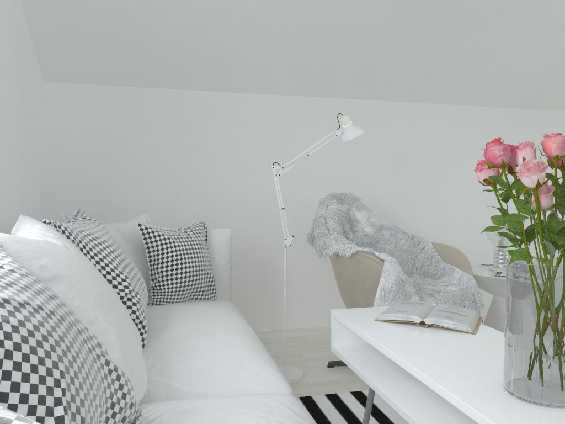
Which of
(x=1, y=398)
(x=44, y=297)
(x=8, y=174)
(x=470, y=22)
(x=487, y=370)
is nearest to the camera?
(x=1, y=398)

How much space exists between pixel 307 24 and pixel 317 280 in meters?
1.70

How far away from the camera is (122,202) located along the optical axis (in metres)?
3.12

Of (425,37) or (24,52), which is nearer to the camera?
(24,52)

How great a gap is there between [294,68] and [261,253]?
1.24 metres

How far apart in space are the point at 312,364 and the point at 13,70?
2.15 metres

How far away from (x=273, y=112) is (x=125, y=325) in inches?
90.0

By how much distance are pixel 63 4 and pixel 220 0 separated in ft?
2.66

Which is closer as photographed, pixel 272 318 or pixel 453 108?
pixel 272 318

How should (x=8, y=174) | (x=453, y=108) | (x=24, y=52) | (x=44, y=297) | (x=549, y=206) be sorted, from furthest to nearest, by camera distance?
(x=453, y=108) → (x=24, y=52) → (x=8, y=174) → (x=549, y=206) → (x=44, y=297)

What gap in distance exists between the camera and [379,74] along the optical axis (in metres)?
3.29

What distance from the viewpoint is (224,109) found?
3252 mm

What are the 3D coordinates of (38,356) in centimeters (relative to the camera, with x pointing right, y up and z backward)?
(-37, -22, -74)

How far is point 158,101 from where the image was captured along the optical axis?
10.3 ft

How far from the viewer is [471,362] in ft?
4.36

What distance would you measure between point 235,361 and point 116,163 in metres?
1.96

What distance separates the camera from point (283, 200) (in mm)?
3382

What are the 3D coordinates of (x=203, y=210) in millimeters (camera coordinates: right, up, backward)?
(-526, 9, -3249)

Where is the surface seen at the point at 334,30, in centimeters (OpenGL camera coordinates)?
(31, 108, -290)

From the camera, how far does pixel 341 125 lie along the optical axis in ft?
8.56

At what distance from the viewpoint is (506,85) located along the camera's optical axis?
3556mm

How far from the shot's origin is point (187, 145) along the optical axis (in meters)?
3.20

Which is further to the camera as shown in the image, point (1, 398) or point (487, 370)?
point (487, 370)
